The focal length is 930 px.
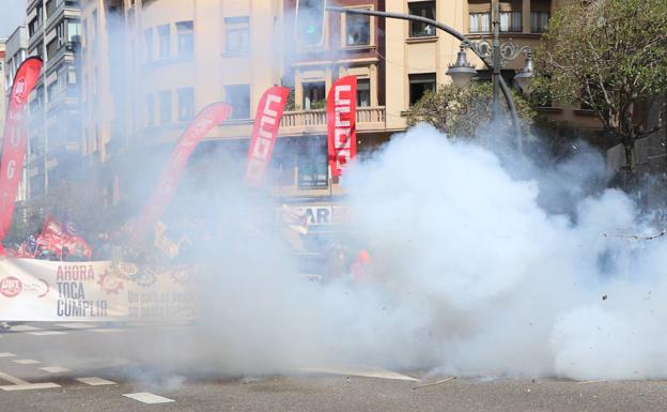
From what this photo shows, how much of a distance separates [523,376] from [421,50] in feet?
75.6

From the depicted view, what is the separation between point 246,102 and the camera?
16.9 metres

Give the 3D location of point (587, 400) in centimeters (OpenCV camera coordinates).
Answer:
(214, 164, 780)

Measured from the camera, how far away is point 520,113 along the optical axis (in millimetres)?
26125

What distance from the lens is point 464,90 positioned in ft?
82.8

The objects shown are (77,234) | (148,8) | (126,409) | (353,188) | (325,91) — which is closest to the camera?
(126,409)

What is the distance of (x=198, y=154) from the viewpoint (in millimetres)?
14992

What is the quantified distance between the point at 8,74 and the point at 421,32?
45.3 ft

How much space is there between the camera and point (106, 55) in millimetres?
14914

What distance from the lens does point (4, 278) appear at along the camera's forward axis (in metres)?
13.9

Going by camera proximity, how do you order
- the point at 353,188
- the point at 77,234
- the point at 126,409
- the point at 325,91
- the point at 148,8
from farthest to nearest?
the point at 325,91 > the point at 77,234 > the point at 148,8 > the point at 353,188 > the point at 126,409

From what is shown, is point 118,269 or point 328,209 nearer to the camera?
point 118,269

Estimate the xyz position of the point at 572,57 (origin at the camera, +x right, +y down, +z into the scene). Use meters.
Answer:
(5.76, -3.58, 22.34)

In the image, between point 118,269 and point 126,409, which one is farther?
point 118,269

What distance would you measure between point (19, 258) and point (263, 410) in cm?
774

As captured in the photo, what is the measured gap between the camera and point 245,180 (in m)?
14.0

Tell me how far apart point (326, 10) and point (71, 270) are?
5581mm

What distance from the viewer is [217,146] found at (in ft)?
53.3

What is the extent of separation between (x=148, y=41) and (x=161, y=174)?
2.21m

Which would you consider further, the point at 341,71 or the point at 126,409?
the point at 341,71

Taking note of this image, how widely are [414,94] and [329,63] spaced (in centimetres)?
684

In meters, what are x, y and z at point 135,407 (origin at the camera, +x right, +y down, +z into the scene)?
(-1.70, 1.73, 7.96)

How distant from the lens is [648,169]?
2477 cm
